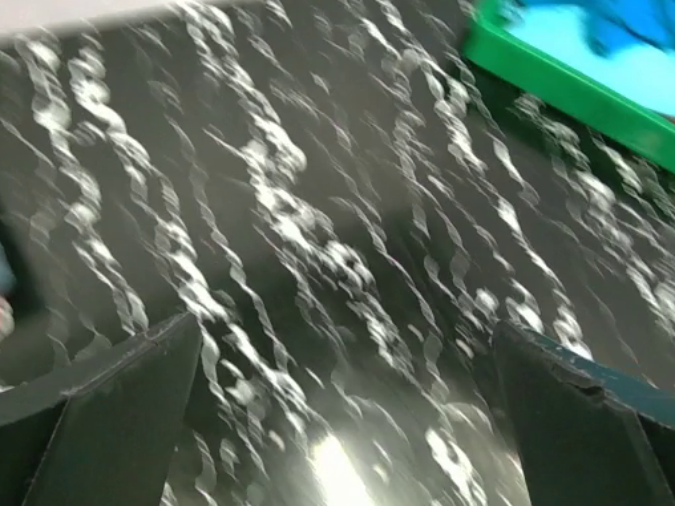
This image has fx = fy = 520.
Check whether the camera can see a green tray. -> Yes.
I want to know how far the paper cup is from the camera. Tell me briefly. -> I can't spot any paper cup.
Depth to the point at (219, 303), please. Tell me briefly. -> I'd say 45 cm.
